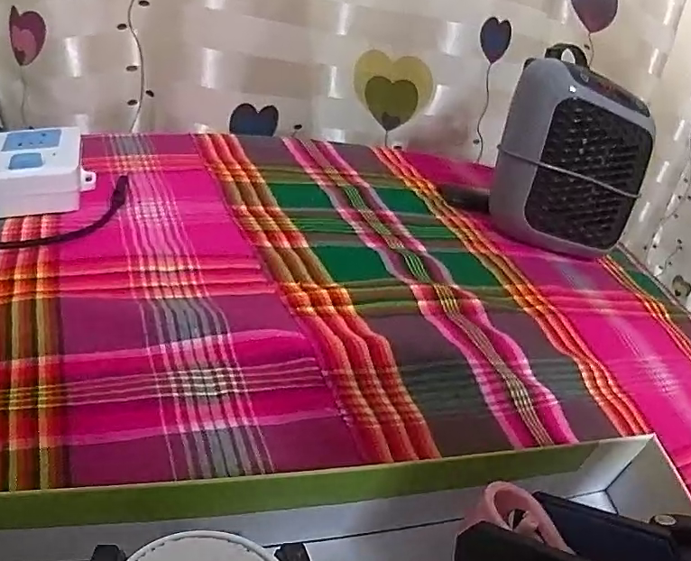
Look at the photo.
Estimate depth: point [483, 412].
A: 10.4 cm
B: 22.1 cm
B: 22.1 cm
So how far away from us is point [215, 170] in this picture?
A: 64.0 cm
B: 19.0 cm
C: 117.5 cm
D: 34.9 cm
D: 34.9 cm
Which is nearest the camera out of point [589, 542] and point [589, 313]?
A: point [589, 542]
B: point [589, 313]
A: point [589, 542]
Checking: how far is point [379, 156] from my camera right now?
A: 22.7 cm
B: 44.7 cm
B: 44.7 cm
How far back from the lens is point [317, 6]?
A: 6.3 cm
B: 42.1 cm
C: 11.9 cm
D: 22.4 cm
B: 42.1 cm
